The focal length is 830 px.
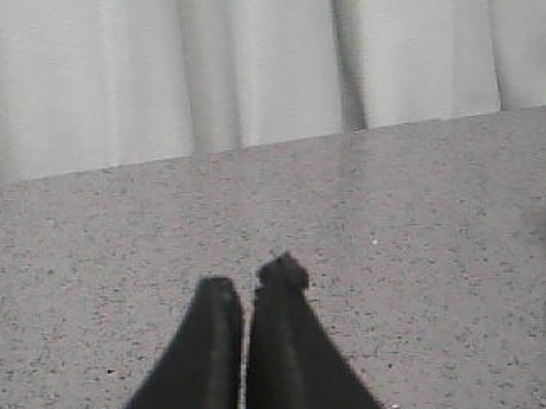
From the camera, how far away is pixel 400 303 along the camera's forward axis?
46.0 cm

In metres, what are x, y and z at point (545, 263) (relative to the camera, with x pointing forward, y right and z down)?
(0.497, 0.157, 0.033)

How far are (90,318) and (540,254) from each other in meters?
0.26

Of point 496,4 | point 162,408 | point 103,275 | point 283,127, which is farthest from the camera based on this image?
point 496,4

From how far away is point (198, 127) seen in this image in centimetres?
67.8

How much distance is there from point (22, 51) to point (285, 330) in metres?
0.56

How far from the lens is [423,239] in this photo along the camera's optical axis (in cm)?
52.7

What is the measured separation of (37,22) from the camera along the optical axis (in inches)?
23.54

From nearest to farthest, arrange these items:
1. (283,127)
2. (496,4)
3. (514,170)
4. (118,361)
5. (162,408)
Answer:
(162,408) → (118,361) → (514,170) → (283,127) → (496,4)

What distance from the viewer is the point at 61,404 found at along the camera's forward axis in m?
0.39

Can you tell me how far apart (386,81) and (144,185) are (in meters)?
0.23

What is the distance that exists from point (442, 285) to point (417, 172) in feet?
0.53

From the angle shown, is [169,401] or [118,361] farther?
[118,361]

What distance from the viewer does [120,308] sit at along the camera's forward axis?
464mm

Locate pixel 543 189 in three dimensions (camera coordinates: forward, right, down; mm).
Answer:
(589, 188, -11)

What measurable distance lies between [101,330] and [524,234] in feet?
0.87

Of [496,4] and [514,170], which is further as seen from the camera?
[496,4]

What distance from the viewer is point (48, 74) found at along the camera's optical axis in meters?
0.61

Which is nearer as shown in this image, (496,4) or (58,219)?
(58,219)

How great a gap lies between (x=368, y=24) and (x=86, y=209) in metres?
0.28

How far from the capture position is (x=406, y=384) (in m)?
0.40

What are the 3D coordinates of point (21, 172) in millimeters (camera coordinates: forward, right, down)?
(647, -197, -25)

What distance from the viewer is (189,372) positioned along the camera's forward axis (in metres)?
0.09
